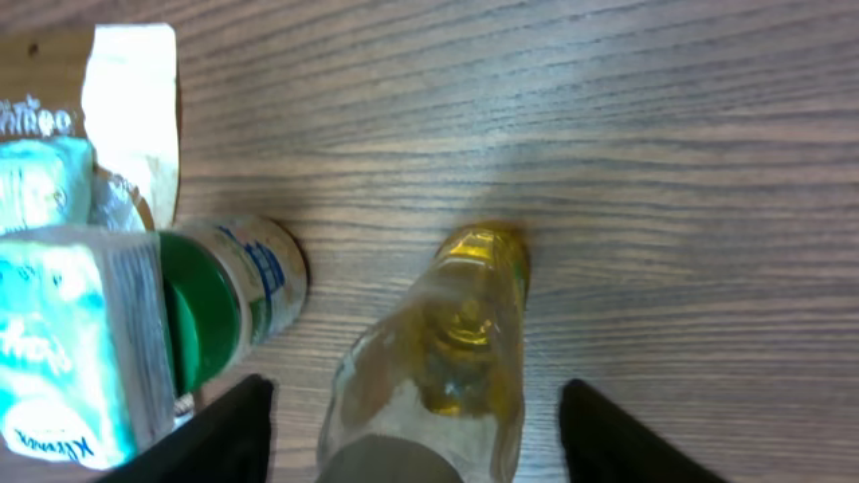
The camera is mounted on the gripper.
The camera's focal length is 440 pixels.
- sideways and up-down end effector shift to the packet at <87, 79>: 17.6 cm to the left, 5.4 cm up
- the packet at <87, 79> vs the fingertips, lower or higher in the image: higher
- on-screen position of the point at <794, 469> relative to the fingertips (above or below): below
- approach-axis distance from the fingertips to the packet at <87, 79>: 16.5 cm
